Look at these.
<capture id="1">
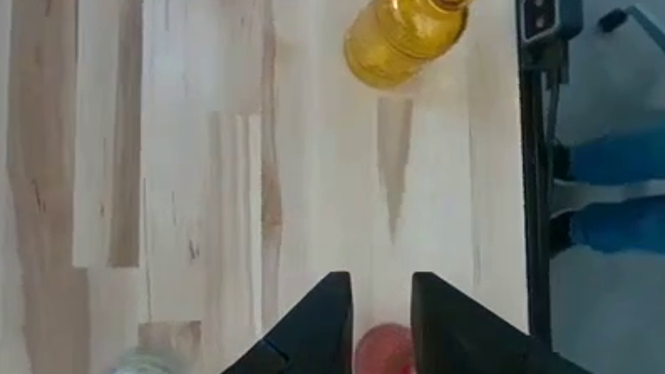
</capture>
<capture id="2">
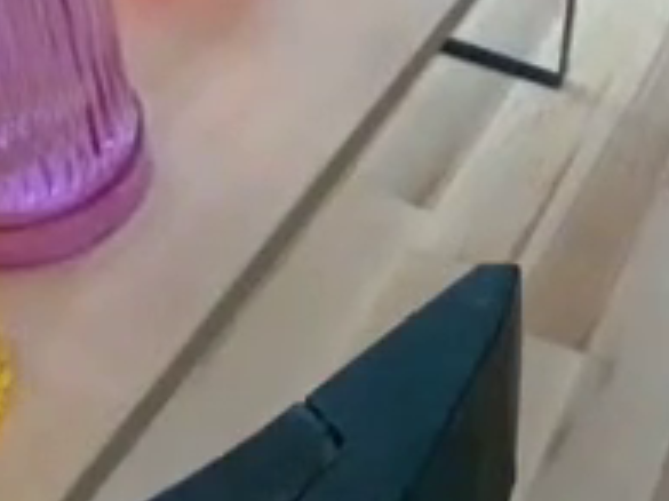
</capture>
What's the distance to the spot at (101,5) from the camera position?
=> The z-distance from the camera to the spot at (101,5) is 0.283 m.
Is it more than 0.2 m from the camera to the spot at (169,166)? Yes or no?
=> yes
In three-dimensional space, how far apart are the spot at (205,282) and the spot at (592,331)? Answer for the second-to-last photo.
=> The spot at (592,331) lies at a distance from the spot at (205,282) of about 1.323 m.
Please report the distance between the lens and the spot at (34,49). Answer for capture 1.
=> From where the picture was taken, the spot at (34,49) is about 0.387 m away.
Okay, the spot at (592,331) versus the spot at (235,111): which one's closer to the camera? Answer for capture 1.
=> When the spot at (592,331) and the spot at (235,111) are compared by distance to the camera, the closer is the spot at (235,111).
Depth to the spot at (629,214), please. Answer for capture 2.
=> The spot at (629,214) is at a depth of 0.504 m.
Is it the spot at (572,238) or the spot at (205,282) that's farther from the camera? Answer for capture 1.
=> Measured from the camera, the farther of the spot at (572,238) and the spot at (205,282) is the spot at (572,238).
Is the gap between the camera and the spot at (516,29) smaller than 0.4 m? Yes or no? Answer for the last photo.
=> no
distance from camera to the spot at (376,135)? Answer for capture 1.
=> The distance from the camera to the spot at (376,135) is 0.445 m.
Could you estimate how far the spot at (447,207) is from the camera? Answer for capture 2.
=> The camera is separated from the spot at (447,207) by 0.512 m.
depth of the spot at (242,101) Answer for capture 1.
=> From the lens, the spot at (242,101) is about 0.420 m away.
